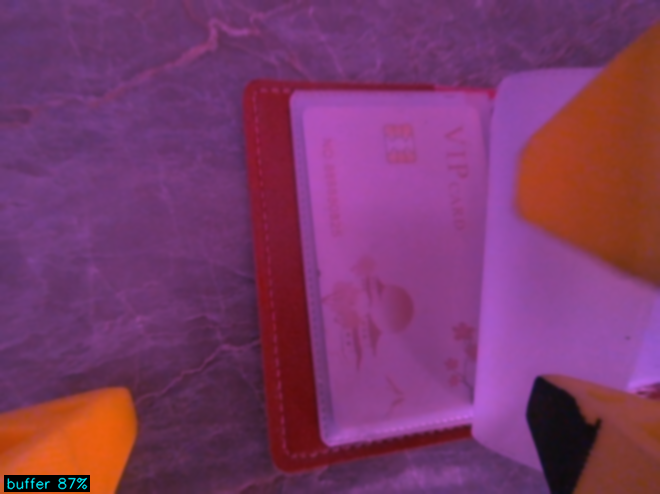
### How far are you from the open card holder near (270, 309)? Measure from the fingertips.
Roughly 28 millimeters.

